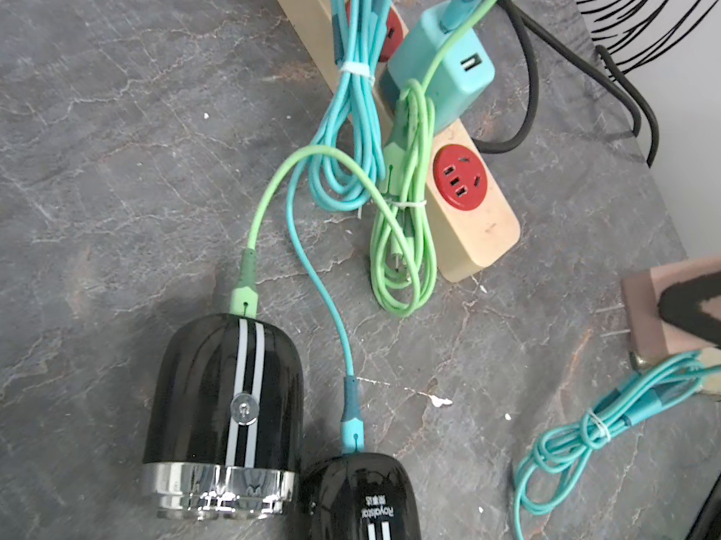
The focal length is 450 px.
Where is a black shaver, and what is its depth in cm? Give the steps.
Pixel: (222, 446)
Opposite edges: (151, 413), (301, 421)
Apparent span = √((301 - 151)² + (421 - 413)²) = 150 px
Real span ≈ 5.4 cm
Depth = focal length × real span / apparent span = 450 × 5.4 / 150 = 16.2 cm
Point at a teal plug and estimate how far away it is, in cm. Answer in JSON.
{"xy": [467, 71], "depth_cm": 20.4}
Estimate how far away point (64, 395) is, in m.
0.16
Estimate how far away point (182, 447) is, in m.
0.14
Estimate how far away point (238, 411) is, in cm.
15.7
